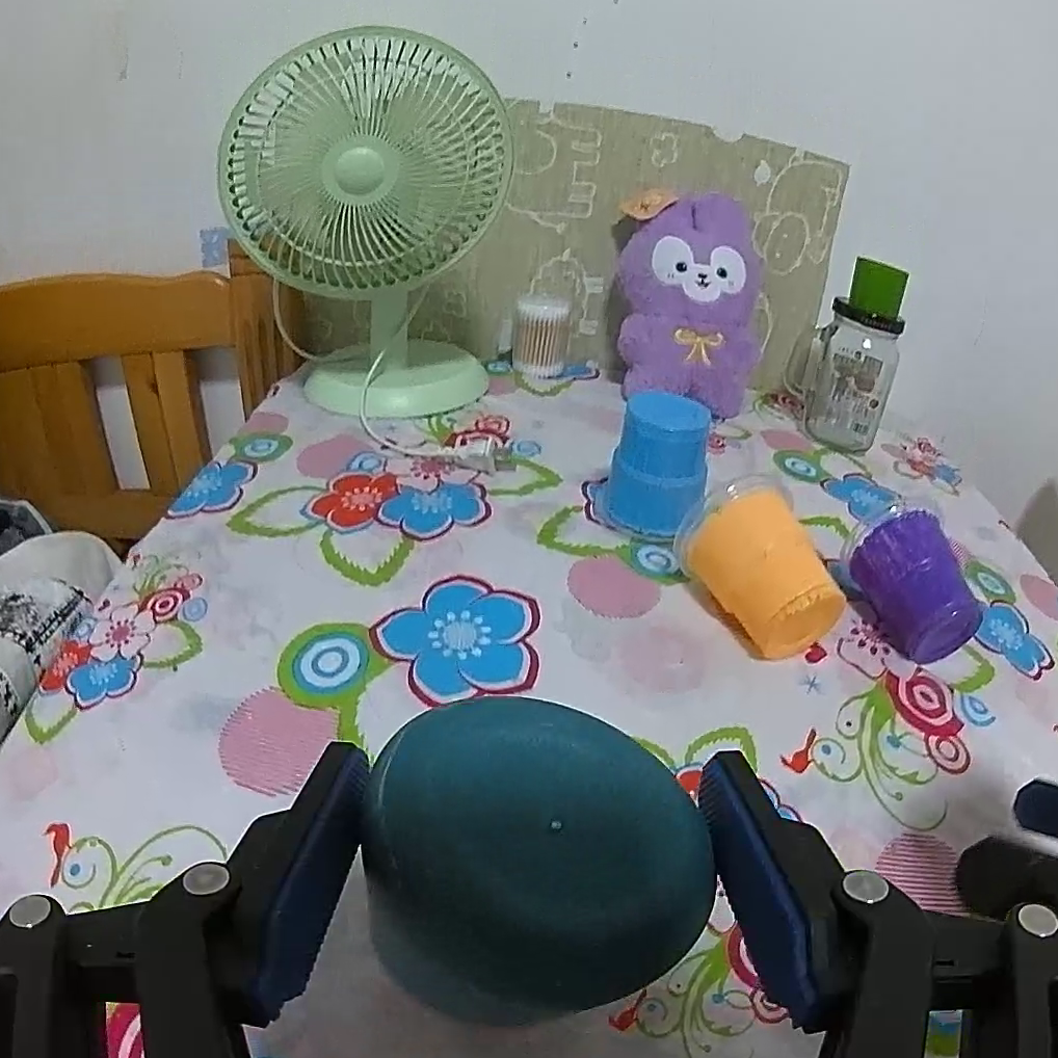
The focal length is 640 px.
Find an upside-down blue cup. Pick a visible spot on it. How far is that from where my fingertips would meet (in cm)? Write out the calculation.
Where the fingertips would meet: pixel (528, 753), depth ≈ 13.1 cm
Upside-down blue cup: pixel (657, 474), depth ≈ 37.7 cm
Forward = object depth - fingertip depth = 37.7 - 13.1 = 24.6 cm
Right of the fingertips ≈ 7.7 cm
Down from the fingertips ≈ -10.3 cm
Straight-line distance = √(forward² + right² + down²) = √(24.6² + 7.7² + (-10.3)²) = 27.8 cm
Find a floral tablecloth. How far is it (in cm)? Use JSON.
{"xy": [338, 654], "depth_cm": 30.6}
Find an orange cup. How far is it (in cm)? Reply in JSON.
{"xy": [764, 576], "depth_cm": 30.7}
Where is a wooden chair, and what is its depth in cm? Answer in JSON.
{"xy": [77, 320], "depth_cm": 56.8}
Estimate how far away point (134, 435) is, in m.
0.696
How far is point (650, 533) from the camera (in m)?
0.397
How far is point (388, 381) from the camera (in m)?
0.535
